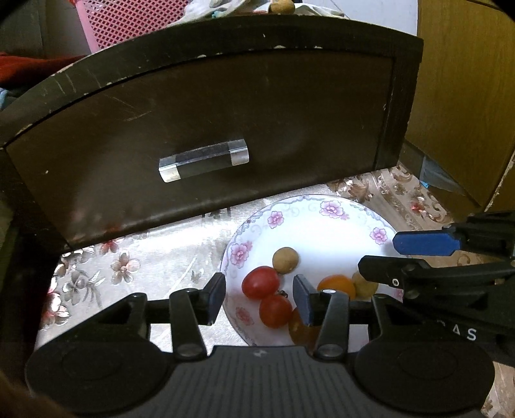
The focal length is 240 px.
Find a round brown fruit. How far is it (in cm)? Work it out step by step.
Position in the image: (285, 259)
Opposite edges: (276, 251), (294, 269)
Size in the image = sqrt((294 - 276)**2 + (269 - 251)**2) = 25 px
Physical size ~ 2.4 cm
Depth = focal length * physical size / size in the image = 240 * 2.4 / 25 = 23.0 cm
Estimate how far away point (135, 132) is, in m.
0.195
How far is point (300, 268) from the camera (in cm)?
23.2
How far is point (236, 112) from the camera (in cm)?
21.0
